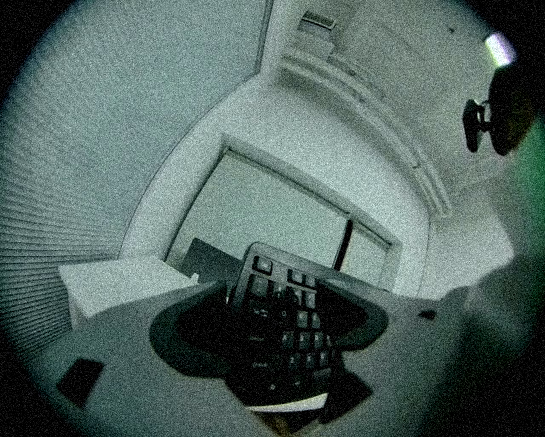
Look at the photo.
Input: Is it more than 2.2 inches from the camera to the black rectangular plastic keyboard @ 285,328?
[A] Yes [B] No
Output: A
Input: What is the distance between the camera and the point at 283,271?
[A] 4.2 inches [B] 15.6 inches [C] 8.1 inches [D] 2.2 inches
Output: A
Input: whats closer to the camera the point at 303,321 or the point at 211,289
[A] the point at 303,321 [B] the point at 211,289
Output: B
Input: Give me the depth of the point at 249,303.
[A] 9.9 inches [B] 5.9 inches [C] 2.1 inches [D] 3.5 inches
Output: D
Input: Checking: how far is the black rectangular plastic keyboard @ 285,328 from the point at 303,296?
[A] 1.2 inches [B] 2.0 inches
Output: A
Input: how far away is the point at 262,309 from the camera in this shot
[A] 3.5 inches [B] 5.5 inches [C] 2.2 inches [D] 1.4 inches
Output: A
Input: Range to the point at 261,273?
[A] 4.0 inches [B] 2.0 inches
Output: A
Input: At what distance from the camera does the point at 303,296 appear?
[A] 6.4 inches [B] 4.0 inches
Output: B
